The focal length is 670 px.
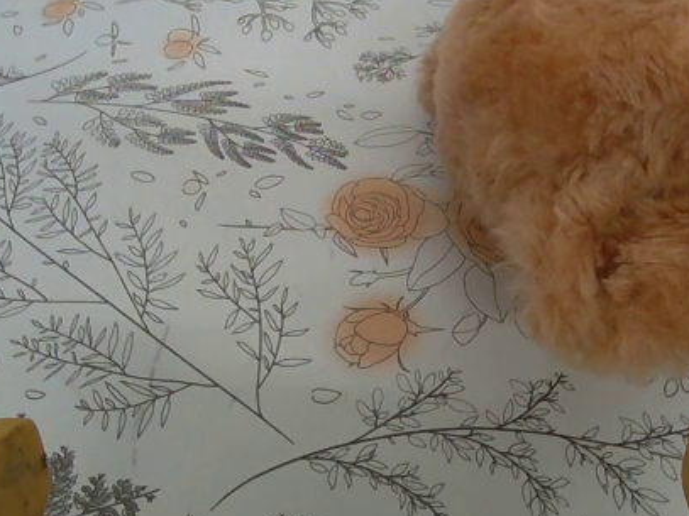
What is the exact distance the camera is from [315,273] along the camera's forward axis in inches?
7.34

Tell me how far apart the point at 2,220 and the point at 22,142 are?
0.106 feet

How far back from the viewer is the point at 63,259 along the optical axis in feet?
0.628

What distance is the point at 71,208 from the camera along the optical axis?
0.662ft

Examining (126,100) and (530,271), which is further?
(126,100)

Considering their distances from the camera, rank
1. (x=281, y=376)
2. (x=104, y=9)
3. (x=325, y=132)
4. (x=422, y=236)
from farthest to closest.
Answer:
(x=104, y=9) > (x=325, y=132) > (x=422, y=236) > (x=281, y=376)

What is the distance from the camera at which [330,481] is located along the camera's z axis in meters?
0.156

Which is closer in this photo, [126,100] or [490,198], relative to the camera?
[490,198]

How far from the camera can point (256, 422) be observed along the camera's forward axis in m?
0.164

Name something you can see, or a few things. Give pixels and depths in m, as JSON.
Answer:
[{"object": "plush toy", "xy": [671, 82], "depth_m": 0.116}]

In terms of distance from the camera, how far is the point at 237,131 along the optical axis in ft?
0.715

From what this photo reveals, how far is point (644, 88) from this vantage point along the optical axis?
0.385 ft

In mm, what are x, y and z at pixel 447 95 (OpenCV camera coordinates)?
(24, -38, 152)

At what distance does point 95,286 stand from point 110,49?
104mm

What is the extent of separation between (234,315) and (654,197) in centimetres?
10.8

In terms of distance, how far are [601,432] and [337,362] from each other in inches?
2.56

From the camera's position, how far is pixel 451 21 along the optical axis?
0.159 metres

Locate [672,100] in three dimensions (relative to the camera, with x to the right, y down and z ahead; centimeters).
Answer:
(5.9, -2.8, 11.6)
